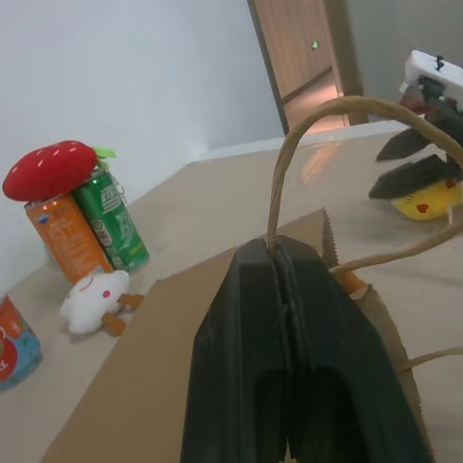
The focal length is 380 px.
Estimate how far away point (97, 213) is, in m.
0.501
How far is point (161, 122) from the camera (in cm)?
90.1
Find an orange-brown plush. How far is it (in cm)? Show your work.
Pixel: (53, 169)
Opposite edges: (2, 187), (97, 155)
Size in pixels = sqrt((97 - 2)^2 + (187 - 155)^2) = 100 px
True size ≈ 11.3 cm
Depth = focal length * true size / size in pixels = 380 * 11.3 / 100 = 42.9 cm
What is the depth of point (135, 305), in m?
0.438
